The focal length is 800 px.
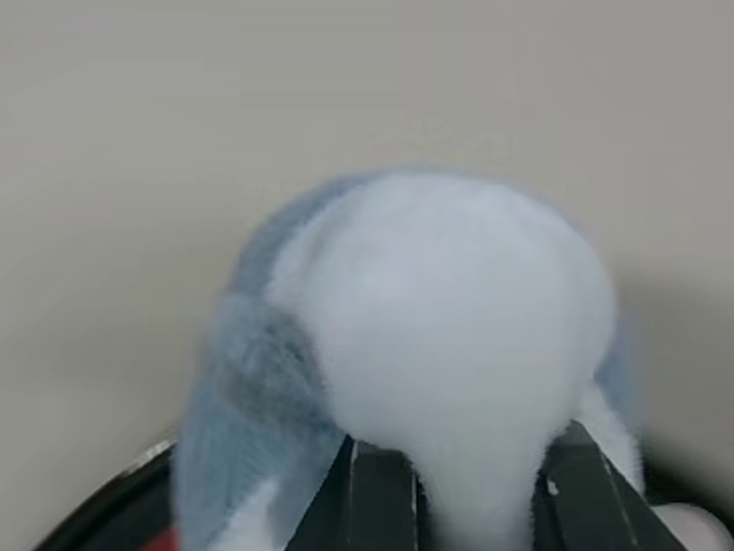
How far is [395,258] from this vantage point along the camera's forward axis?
0.08 metres

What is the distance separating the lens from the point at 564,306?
0.249 feet

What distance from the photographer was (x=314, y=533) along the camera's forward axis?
0.07m

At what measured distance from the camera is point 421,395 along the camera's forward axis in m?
0.07

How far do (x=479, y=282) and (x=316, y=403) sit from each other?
24 mm

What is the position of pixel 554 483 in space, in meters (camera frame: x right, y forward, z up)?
(0.016, 0.069, -0.018)

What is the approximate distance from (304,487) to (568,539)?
0.03 m

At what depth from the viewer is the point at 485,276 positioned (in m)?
0.07

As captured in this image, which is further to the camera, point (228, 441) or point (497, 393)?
point (228, 441)

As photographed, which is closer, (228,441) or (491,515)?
(491,515)

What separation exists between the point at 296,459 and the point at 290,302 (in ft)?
0.06

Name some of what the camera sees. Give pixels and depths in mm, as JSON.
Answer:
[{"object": "white-and-grey fuzzy ball", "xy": [429, 306], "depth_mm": 72}]

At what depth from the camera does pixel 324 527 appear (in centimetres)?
6.6

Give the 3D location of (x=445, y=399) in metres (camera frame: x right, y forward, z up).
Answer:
(0.007, 0.070, -0.011)

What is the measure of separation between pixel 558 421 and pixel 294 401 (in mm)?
31

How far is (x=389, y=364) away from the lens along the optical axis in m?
0.07

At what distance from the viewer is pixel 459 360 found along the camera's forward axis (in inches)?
2.79
